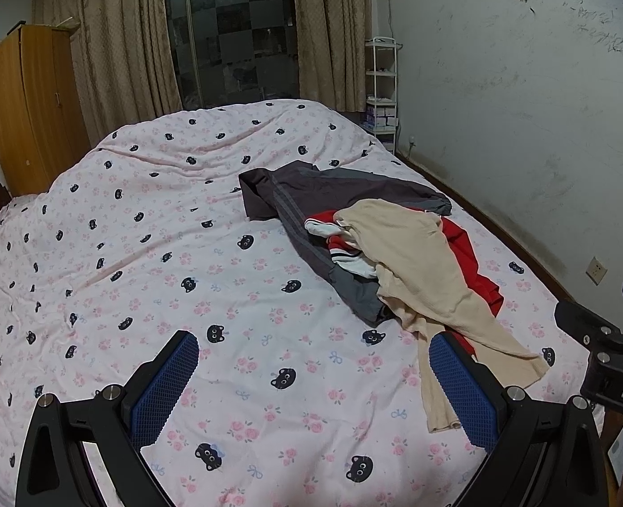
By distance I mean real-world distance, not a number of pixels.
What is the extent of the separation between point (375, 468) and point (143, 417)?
0.877 feet

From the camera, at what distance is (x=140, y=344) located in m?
0.344

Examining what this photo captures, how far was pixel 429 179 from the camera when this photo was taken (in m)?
1.688

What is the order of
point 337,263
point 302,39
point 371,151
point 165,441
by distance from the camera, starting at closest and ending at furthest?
point 165,441, point 337,263, point 371,151, point 302,39

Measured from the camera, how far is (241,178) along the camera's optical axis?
564 millimetres

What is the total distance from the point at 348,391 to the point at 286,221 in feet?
1.055

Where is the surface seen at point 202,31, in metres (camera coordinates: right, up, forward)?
(-0.782, 1.596, 1.367)

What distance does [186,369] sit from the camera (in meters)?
0.095

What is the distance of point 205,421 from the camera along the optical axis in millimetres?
258

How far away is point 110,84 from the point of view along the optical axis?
130.4 cm

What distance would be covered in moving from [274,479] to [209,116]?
1000mm

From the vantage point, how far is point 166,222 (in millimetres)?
613

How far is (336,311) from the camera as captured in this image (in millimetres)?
395

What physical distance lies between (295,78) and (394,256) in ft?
6.557

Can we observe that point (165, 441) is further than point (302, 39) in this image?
No

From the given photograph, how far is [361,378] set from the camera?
11.77 inches

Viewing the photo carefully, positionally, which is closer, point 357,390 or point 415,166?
point 357,390

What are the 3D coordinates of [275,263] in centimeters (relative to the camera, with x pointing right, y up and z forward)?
(-6.3, -1.8, 48.1)

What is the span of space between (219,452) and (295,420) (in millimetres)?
96

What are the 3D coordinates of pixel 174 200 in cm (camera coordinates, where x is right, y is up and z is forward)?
(-38.3, 15.0, 69.0)

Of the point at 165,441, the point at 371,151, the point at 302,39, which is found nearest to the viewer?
the point at 165,441

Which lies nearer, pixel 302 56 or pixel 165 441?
pixel 165 441

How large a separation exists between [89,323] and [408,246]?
1.903 feet
